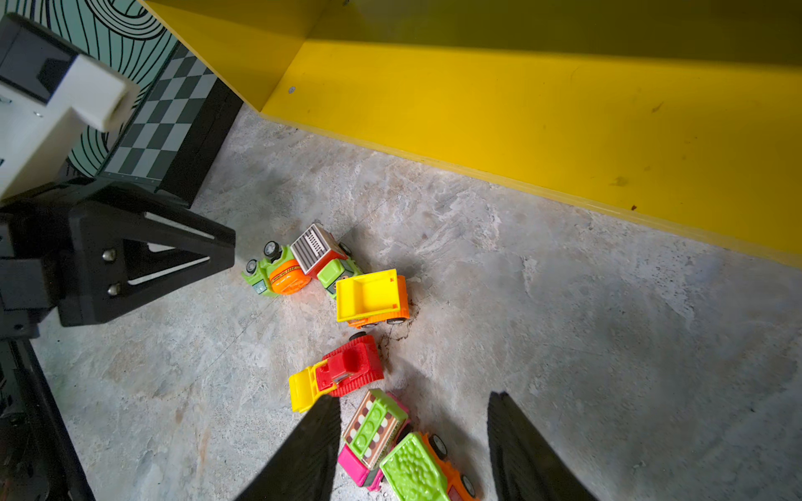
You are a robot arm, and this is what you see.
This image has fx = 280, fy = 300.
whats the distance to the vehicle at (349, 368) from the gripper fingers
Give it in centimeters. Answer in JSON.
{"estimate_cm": 8.7}
